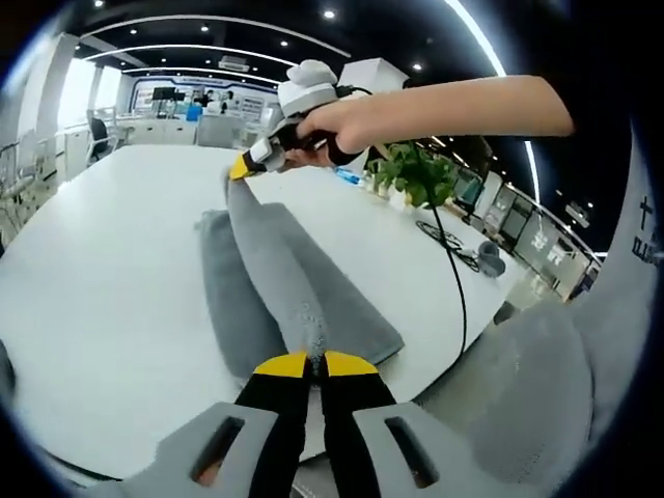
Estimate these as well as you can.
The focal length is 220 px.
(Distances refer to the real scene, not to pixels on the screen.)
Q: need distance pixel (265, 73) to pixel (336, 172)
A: Approximately 5887mm.
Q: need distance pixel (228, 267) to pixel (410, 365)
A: Approximately 258mm.
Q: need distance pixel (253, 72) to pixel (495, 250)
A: Approximately 6694mm.
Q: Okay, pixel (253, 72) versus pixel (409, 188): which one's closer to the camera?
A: Pixel (409, 188).
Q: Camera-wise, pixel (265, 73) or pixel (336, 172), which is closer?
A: Pixel (336, 172).
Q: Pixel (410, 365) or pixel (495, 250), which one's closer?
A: Pixel (410, 365).
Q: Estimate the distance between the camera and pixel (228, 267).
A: Approximately 267mm.
